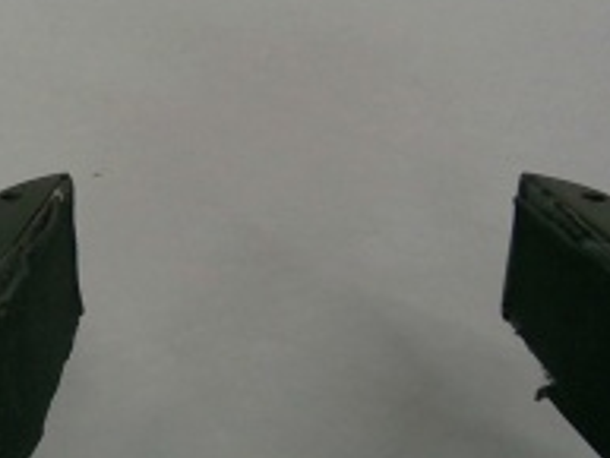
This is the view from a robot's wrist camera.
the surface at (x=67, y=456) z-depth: 117 mm.
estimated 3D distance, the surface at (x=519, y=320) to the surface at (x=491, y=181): 56 mm.
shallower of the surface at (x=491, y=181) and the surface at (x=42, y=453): The surface at (x=42, y=453).
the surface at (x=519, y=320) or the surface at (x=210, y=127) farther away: The surface at (x=210, y=127).
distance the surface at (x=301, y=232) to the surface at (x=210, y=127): 31 mm.
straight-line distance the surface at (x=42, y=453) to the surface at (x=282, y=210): 63 mm.
